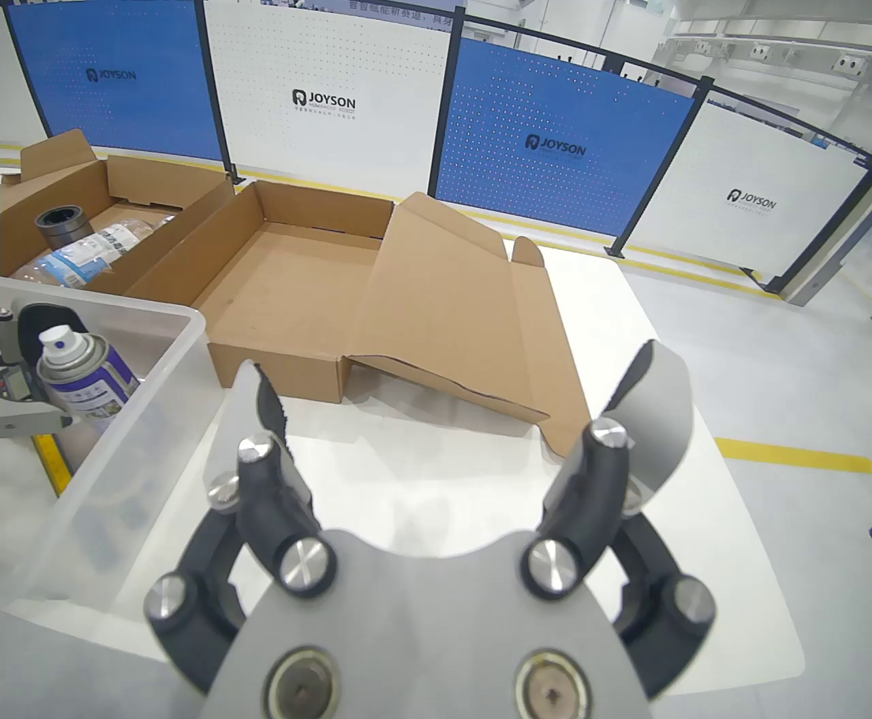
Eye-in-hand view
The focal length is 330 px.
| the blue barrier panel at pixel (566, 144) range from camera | 208.2 cm |
